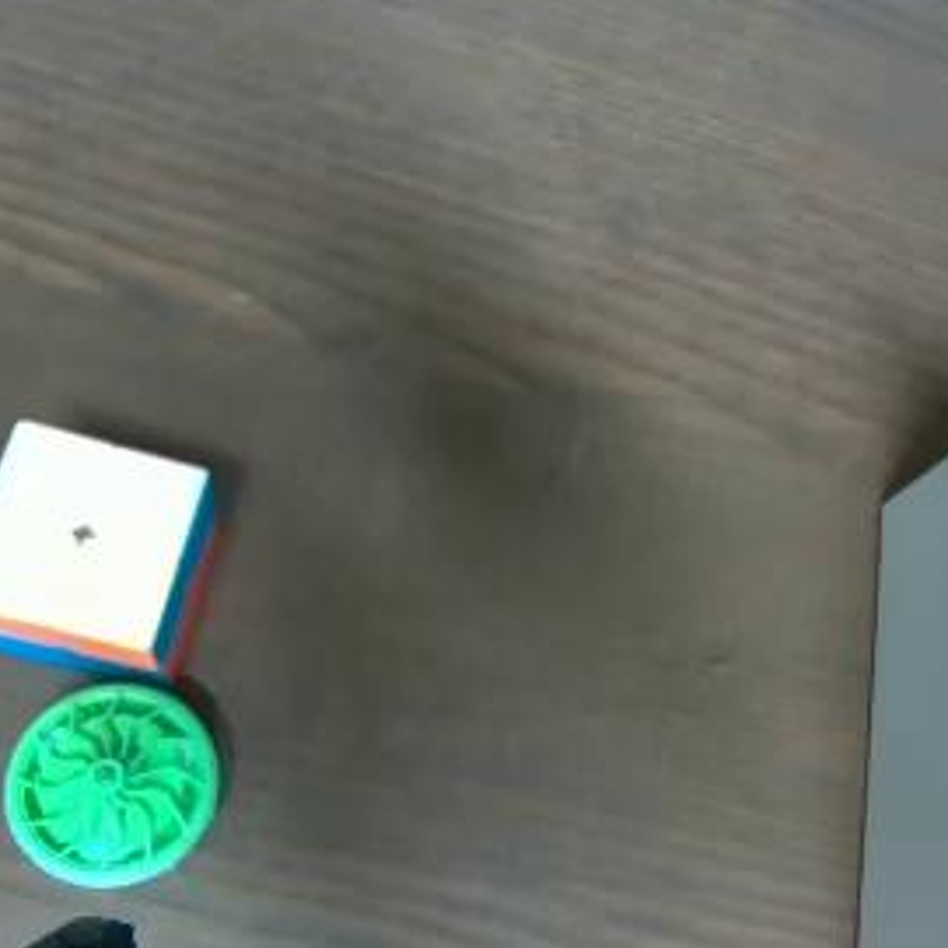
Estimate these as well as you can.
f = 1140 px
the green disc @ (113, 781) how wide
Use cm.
5.2 centimeters.
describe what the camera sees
A puzzle-like cube with a white top sits next to a round green piece with a swirled spoke pattern on a brownish wood-grain surface, with a plain grey object at the right edge and something dark at the bottom left.
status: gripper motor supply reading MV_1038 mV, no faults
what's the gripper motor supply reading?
The gripper motor supply is reading MV_1038 mV.
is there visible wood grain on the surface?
Yes, the surface has visible wood grain.
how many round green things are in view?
Just one.
